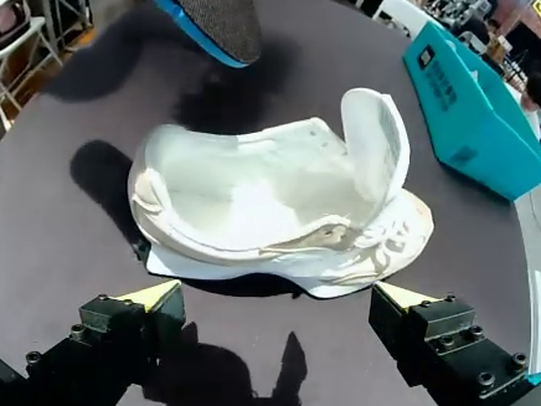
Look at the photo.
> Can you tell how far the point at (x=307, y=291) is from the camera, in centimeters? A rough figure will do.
About 23 cm.
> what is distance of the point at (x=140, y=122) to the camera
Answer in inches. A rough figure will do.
About 10 in.
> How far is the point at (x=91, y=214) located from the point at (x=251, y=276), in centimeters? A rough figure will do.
About 16 cm.
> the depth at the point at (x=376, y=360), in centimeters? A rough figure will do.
About 22 cm.
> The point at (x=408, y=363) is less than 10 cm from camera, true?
Yes.
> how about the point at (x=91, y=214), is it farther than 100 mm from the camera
Yes.
